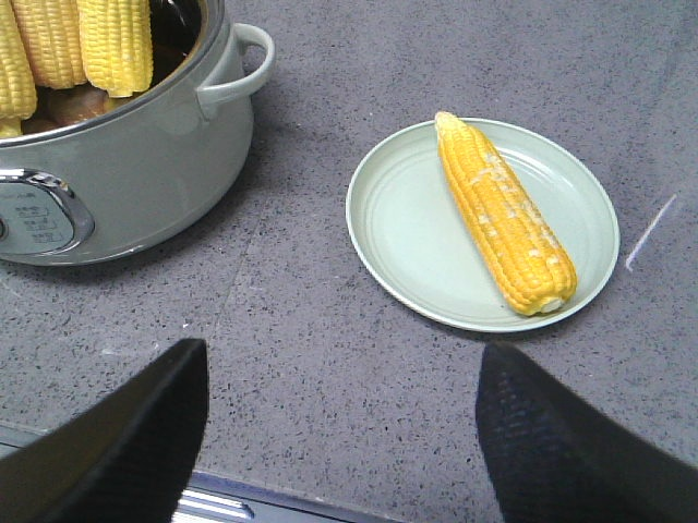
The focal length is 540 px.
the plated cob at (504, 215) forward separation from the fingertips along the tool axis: 244 mm.
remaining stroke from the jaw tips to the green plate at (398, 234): 281 mm.
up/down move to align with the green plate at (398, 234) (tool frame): Down by 68 mm.
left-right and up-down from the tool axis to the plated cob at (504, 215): Right by 106 mm, down by 40 mm.
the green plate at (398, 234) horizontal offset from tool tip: Right by 40 mm.
